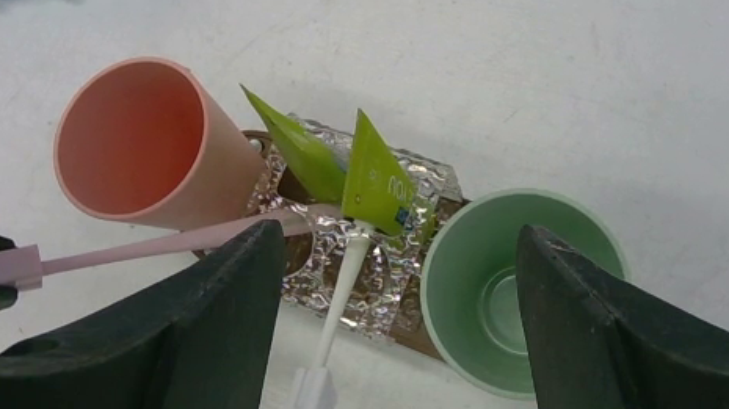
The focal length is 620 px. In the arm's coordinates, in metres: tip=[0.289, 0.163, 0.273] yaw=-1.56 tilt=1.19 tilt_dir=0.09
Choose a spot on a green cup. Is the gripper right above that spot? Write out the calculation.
Green cup: at (469, 281)
Where the gripper would land: (472, 309)
Gap right in the picture ≈ 0.000 m
Gap up in the picture ≈ 0.015 m
Picture right, in the arm's axes = (cos(yaw), sin(yaw)) = (cos(-1.56), sin(-1.56)) = (0.011, -1.000)
Picture up, in the arm's axes = (-sin(yaw), cos(yaw)) = (1.000, 0.011)
Move = gap right × picture right + gap up × picture up = 0.000 × (0.011, -1.000) + 0.015 × (1.000, 0.011) = (0.015, 0.000) m
Target = tip + move = (0.289, 0.163) + (0.015, 0.000) = (0.304, 0.163) m
Length of the move = √(0.015² + 0.000²) = 0.015 m
Lined up (within 0.02 m)? 0.015 < 0.02, so yes
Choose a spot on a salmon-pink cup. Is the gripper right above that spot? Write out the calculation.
Salmon-pink cup: at (149, 154)
Where the gripper would land: (472, 309)
Gap right in the picture ≈ -0.195 m
Gap up in the picture ≈ 0.092 m
Picture right, in the arm's axes = (cos(yaw), sin(yaw)) = (cos(-1.56), sin(-1.56)) = (0.011, -1.000)
Picture up, in the arm's axes = (-sin(yaw), cos(yaw)) = (1.000, 0.011)
Move = gap right × picture right + gap up × picture up = -0.195 × (0.011, -1.000) + 0.092 × (1.000, 0.011) = (0.090, 0.196) m
Target = tip + move = (0.289, 0.163) + (0.090, 0.196) = (0.379, 0.359) m
Length of the move = √(0.090² + 0.196²) = 0.216 m
Lined up (within 0.02 m)? 0.216 ≥ 0.02, so no
